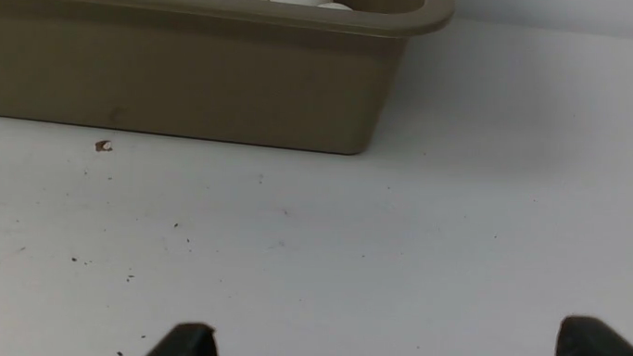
The distance from the camera to the spot at pixel column 231, row 24 is 36 centimetres.
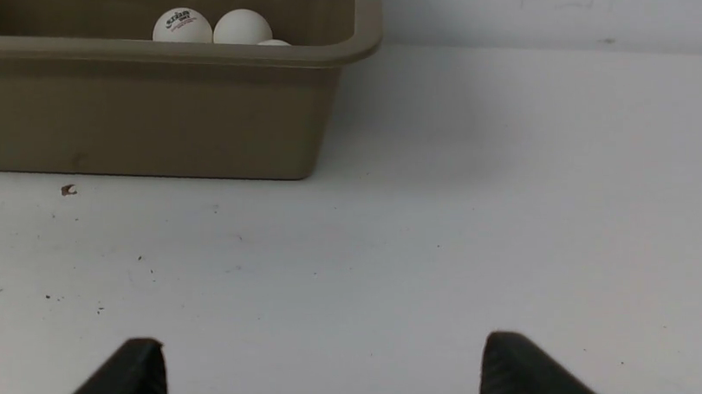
The distance from the camera to the spot at pixel column 508, row 263 is 38 centimetres.
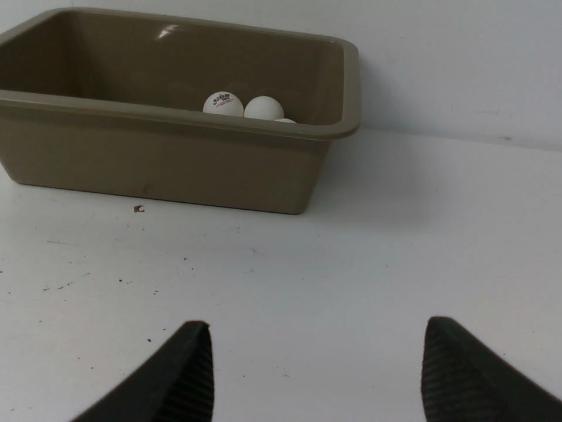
The distance from the camera to the spot at pixel column 181, row 284 is 36 centimetres.
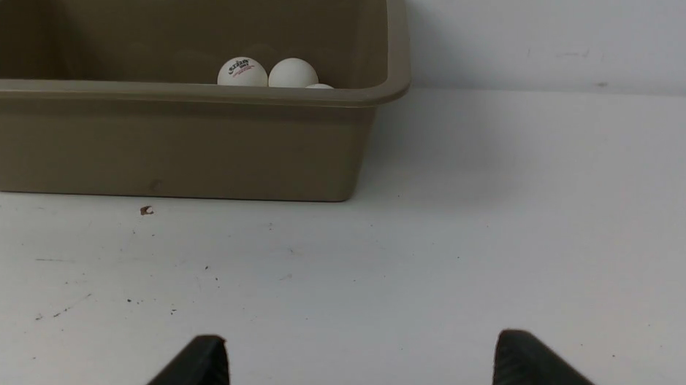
The distance from the camera to the spot at pixel column 221, row 284 is 36 centimetres.
